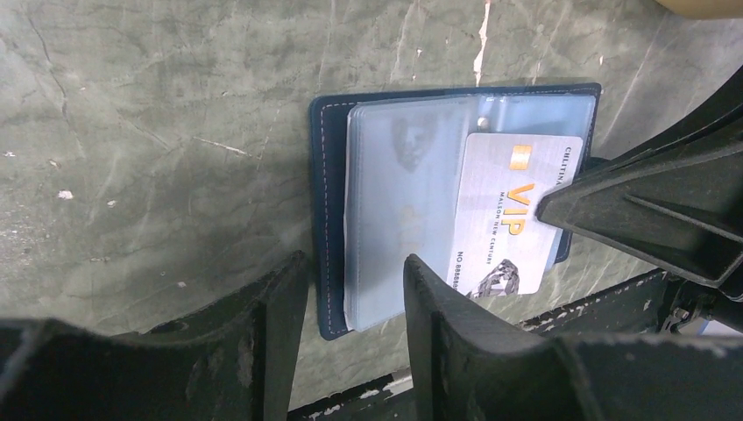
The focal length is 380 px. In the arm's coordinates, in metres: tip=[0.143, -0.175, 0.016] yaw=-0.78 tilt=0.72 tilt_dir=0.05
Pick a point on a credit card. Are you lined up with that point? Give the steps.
Credit card: at (517, 166)
Going straight down, the gripper lands at: (353, 256)
Error right in the picture ≈ 0.081 m
Error up in the picture ≈ 0.029 m
Picture right, in the arm's axes = (cos(yaw), sin(yaw)) = (cos(-0.78), sin(-0.78)) = (0.711, -0.703)
Picture up, in the arm's axes = (-sin(yaw), cos(yaw)) = (0.703, 0.711)
Move = error right · picture right + error up · picture up = 0.081 · (0.711, -0.703) + 0.029 · (0.703, 0.711) = (0.078, -0.036) m
Goal = tip + move = (0.143, -0.175) + (0.078, -0.036) = (0.221, -0.211) m
Distance to move = √(0.078² + (-0.036)²) = 0.086 m
Lined up (within 0.02 m)? 0.086 ≥ 0.02, so no
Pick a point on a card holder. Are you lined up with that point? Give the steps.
Card holder: at (329, 107)
Going straight down, the gripper lands at: (353, 256)
Error right in the picture ≈ -0.005 m
Error up in the picture ≈ 0.057 m
Picture right, in the arm's axes = (cos(yaw), sin(yaw)) = (cos(-0.78), sin(-0.78)) = (0.711, -0.703)
Picture up, in the arm's axes = (-sin(yaw), cos(yaw)) = (0.703, 0.711)
Move = error right · picture right + error up · picture up = -0.005 · (0.711, -0.703) + 0.057 · (0.703, 0.711) = (0.037, 0.044) m
Goal = tip + move = (0.143, -0.175) + (0.037, 0.044) = (0.180, -0.131) m
Distance to move = √(0.037² + 0.044²) = 0.057 m
Lined up (within 0.02 m)? 0.057 ≥ 0.02, so no
